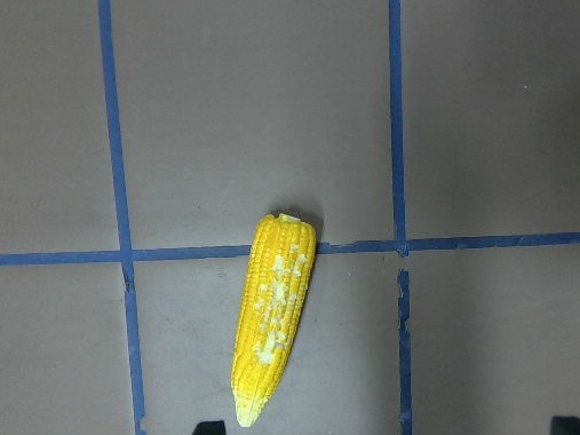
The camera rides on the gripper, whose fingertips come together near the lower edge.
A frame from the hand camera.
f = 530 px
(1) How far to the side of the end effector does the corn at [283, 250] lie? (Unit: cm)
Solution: Left by 6.1cm
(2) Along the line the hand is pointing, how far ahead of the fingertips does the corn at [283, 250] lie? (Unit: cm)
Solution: About 25.8cm
